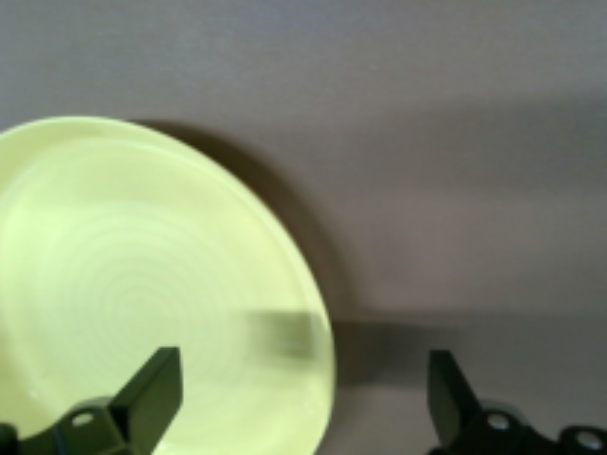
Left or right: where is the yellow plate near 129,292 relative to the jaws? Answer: left
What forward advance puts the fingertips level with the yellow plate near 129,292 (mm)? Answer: 23
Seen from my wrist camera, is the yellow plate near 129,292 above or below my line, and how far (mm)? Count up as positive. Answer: +20
